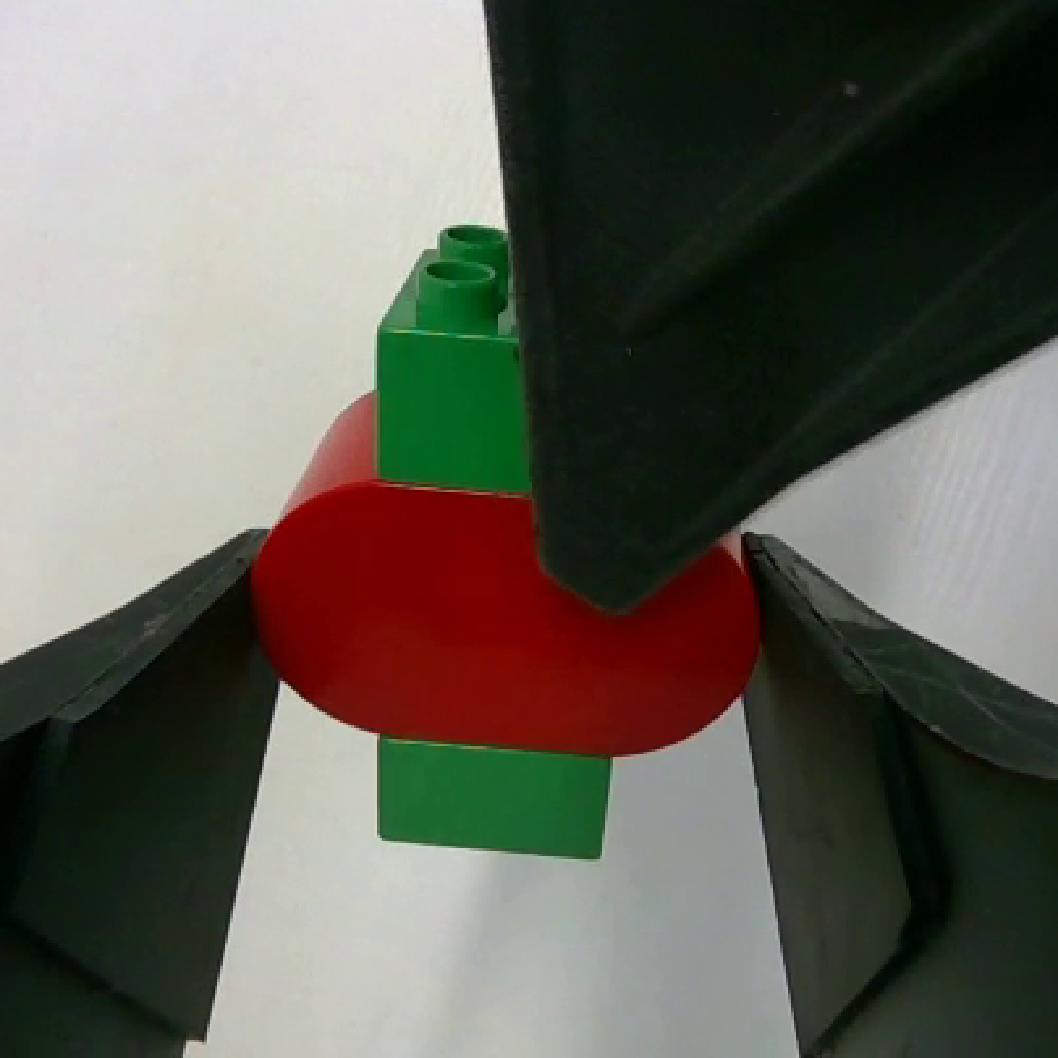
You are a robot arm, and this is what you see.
Q1. In terms of distance to the camera, which is greater: the attached green brick at (443, 794) or the green lego at (449, 378)?
A1. attached green brick

Q2. Quick question, how long is the attached green brick at (443, 794)? Give it in centimetres. A rough figure will do.
A2. 3

